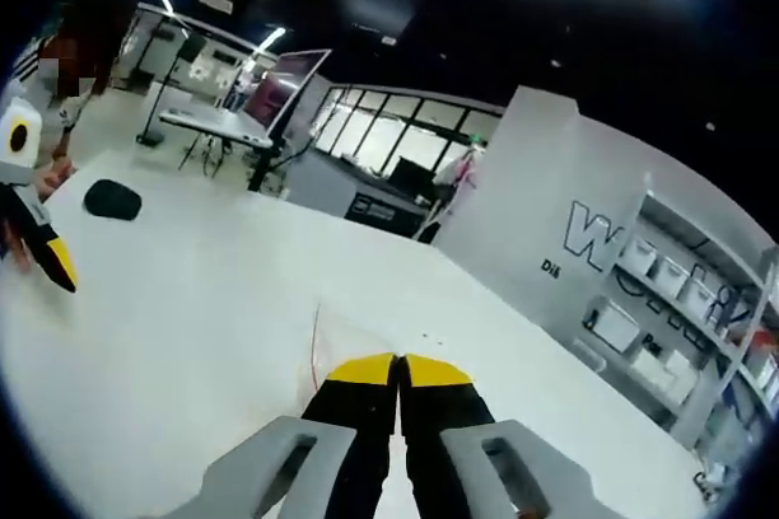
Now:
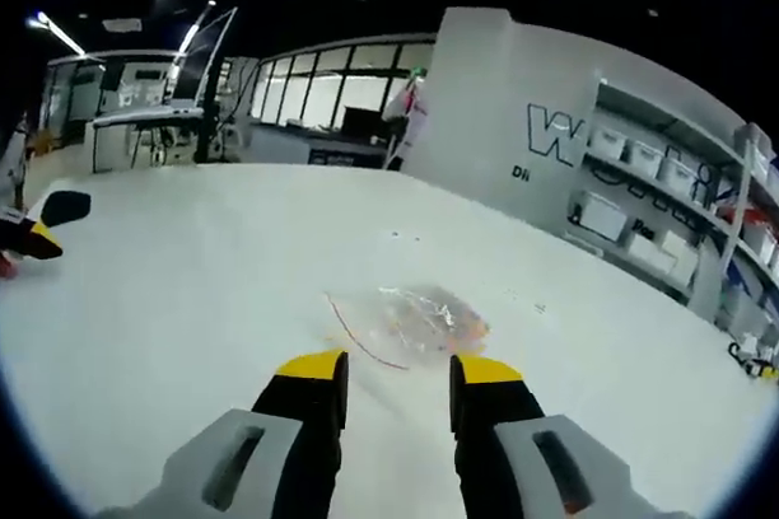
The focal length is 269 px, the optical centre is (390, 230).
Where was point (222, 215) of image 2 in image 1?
[270, 272]
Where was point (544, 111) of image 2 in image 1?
[586, 211]
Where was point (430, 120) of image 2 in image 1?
[478, 194]
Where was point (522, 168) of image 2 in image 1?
[552, 263]
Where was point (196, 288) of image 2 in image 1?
[244, 358]
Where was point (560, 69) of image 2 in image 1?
[612, 171]
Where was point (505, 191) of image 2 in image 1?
[529, 284]
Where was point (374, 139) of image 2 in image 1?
[420, 198]
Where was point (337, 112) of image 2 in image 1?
[391, 159]
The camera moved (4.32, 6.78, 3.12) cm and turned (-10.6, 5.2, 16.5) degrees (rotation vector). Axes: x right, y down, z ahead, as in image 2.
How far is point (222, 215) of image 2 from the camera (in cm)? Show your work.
In image 1: (270, 272)
Lens distortion: too large to triangulate
Estimated depth ≈ 31.6 cm
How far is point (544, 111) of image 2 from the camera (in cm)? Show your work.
In image 1: (586, 211)
Lens distortion: too large to triangulate
Estimated depth ≈ 208.5 cm
